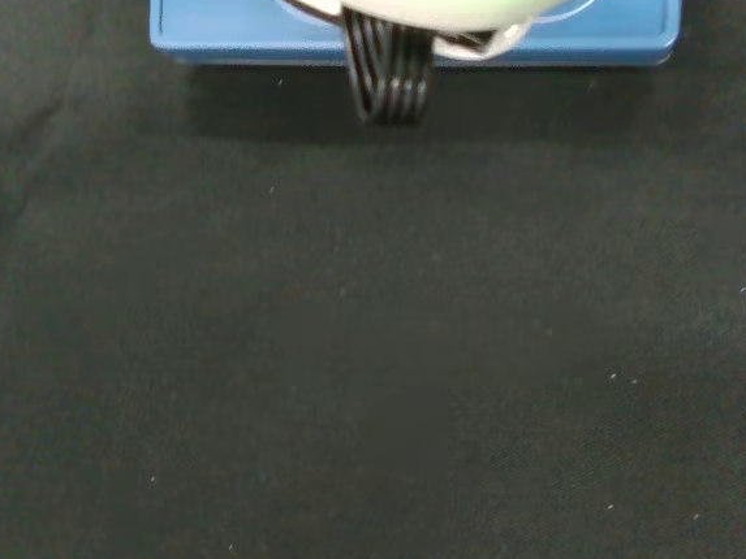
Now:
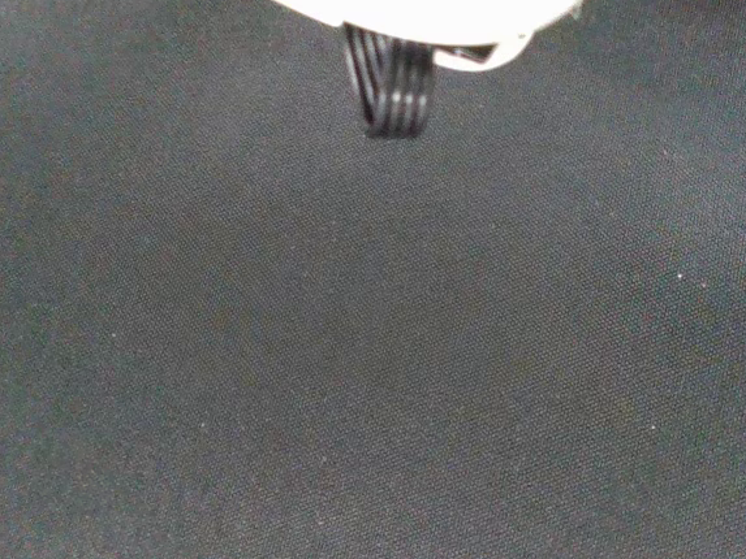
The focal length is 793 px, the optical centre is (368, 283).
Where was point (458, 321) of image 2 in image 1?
[433, 441]
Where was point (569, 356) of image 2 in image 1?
[530, 461]
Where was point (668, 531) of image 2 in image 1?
out of view
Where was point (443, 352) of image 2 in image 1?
[423, 470]
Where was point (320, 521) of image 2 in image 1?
out of view
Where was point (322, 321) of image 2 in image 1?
[319, 454]
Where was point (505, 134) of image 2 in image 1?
[455, 281]
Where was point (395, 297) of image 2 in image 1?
[378, 426]
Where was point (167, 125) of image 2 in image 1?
[181, 306]
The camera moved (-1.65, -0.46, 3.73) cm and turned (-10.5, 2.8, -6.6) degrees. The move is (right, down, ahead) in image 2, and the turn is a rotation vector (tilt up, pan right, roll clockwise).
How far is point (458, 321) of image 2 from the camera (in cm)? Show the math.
Match in image 1: (433, 441)
Lens distortion: small
Without the rotation = (433, 441) rotated by (10.5, -2.8, 6.6) degrees = (383, 298)
Shift in x = 383 - 458 = -75 px
Pixels from centre = 383 - 368 = 15 px
Depth = (focal length * move right - pixels from centre * move ahead) / shift = (793 * (-1.65) - 15 * 3.73) / (-75) = (-1308.45 - 55.95) / (-75) = -1364.4 / (-75) = 18.2 cm
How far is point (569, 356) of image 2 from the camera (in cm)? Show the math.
Match in image 1: (530, 461)
Lens distortion: small
Without the rotation = (530, 461) rotated by (10.5, -2.8, 6.6) degrees = (474, 327)
Shift in x = 474 - 569 = -95 px
Pixels from centre = 474 - 368 = 106 px
Depth = (focal length * move right - pixels from centre * move ahead) / shift = (793 * (-1.65) - 106 * 3.73) / (-95) = (-1308.45 - 395.38) / (-95) = -1703.83 / (-95) = 17.9 cm
